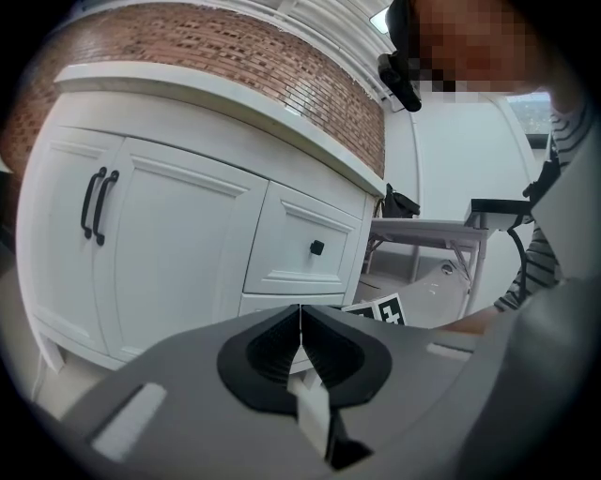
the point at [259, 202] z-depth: 25.6 cm
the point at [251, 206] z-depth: 24.9 cm
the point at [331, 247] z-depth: 35.9 cm
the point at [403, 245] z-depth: 104.8 cm
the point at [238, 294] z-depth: 25.2 cm
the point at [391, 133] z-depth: 129.4 cm
